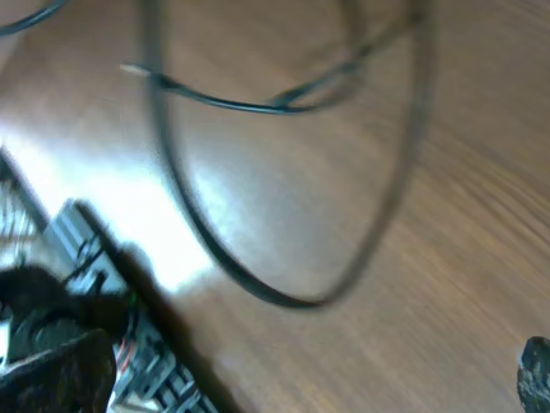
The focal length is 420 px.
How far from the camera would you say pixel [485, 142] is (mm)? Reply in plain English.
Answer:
364 mm.
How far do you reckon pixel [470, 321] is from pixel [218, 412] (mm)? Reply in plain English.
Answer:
approx 270 mm
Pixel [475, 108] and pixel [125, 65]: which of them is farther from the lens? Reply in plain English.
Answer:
It's pixel [125, 65].
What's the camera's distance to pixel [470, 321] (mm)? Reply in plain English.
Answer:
It's about 346 mm away.
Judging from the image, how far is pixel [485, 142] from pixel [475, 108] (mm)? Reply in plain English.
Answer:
Somewhere around 36 mm.
